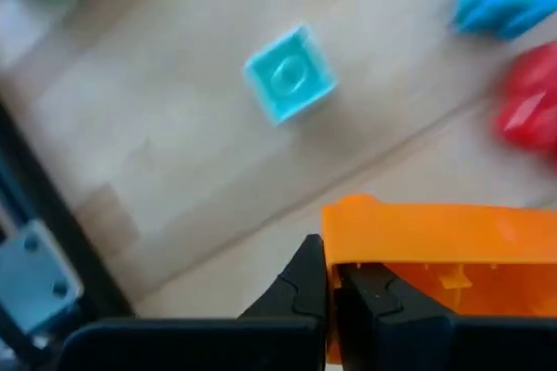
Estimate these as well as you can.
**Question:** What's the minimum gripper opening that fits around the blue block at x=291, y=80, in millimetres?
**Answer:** 33 mm

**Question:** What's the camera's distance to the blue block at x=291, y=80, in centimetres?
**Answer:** 15.0 cm

